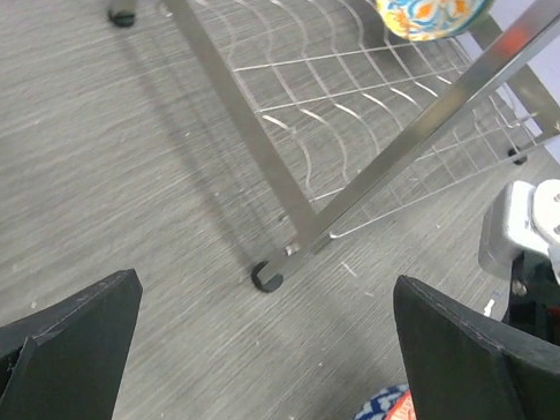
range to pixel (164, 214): 333 mm
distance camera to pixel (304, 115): 439 mm
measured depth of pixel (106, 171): 330 mm
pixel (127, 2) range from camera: 385 mm
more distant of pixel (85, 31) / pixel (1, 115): pixel (85, 31)
